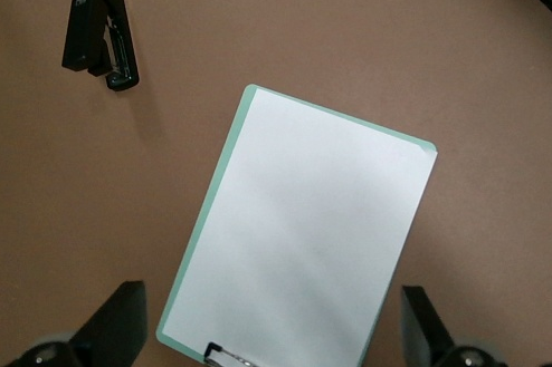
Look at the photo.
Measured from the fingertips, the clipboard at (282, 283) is 0.31 m away.
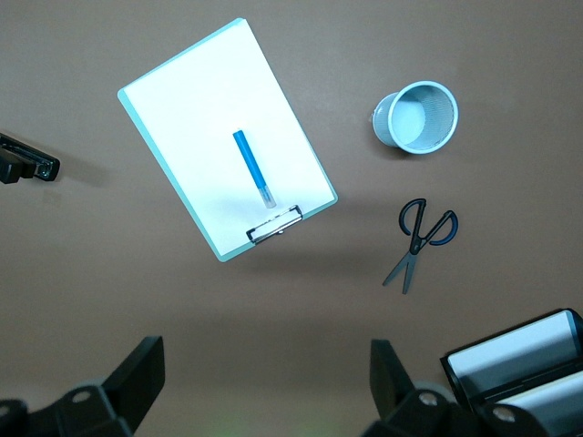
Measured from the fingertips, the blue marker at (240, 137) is 0.42 m away.
